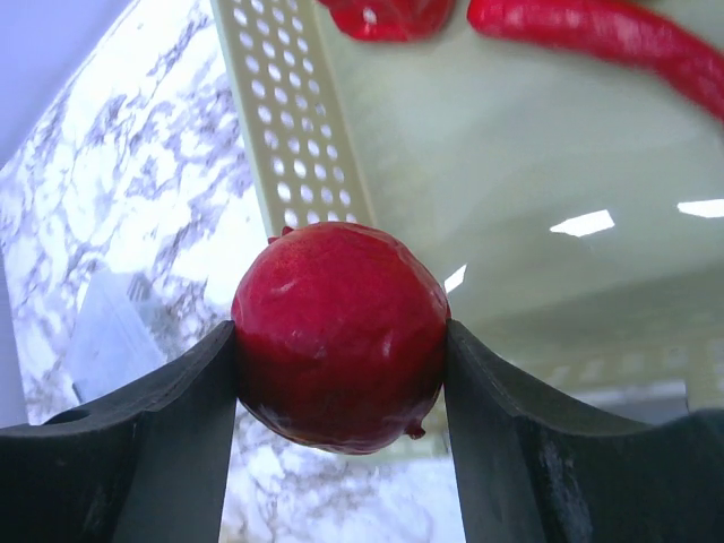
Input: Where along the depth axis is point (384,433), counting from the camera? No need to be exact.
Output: about 5 inches
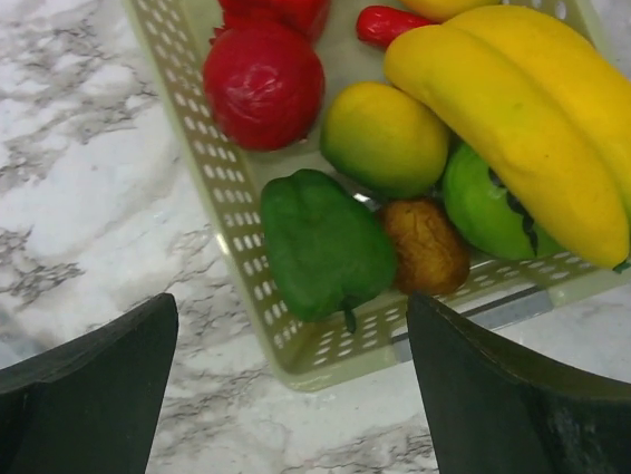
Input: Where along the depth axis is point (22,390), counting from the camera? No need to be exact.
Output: about 3 inches
